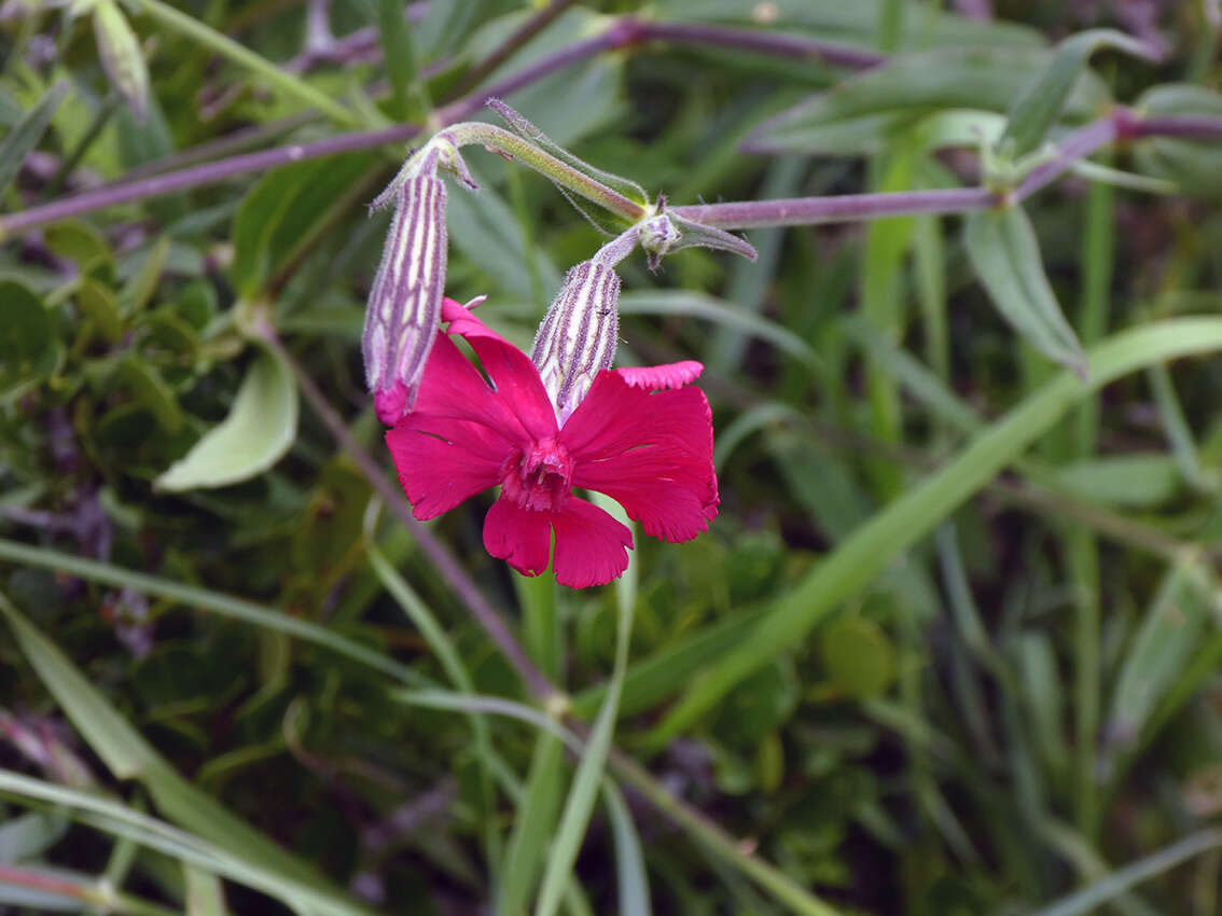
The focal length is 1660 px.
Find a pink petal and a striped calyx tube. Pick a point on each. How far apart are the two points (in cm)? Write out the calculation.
Pink petal: at (647, 455), depth ~ 13.2 cm
Striped calyx tube: at (408, 280), depth ~ 13.0 cm
Difference across the image ~ 2.3 cm
Depth difference = 13.2 - 13.0 = 0.2 cm
Total distance = sqrt(difference across the image**2 + depth difference**2) = sqrt(2.3**2 + 0.2**2) = 2.3 cm
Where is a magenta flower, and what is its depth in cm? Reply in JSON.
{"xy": [555, 458], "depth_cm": 13.1}
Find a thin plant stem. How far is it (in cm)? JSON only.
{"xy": [420, 533], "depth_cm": 17.9}
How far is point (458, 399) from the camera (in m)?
0.131
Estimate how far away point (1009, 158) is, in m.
0.168
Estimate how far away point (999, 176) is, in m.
0.169
